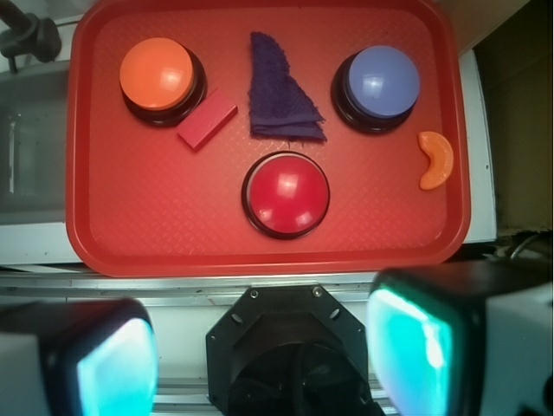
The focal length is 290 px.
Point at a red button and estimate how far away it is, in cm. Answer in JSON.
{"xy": [286, 193], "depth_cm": 24.8}
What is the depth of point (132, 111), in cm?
26.9
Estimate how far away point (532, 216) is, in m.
0.26
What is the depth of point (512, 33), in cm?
25.9
